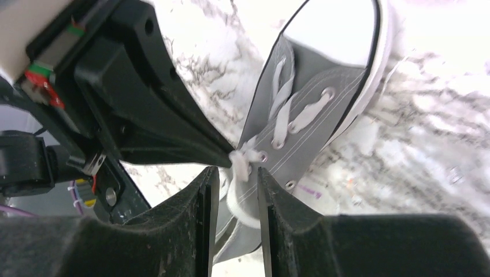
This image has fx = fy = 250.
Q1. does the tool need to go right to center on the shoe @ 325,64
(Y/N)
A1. Y

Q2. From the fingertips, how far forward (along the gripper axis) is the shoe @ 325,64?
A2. 67mm more.

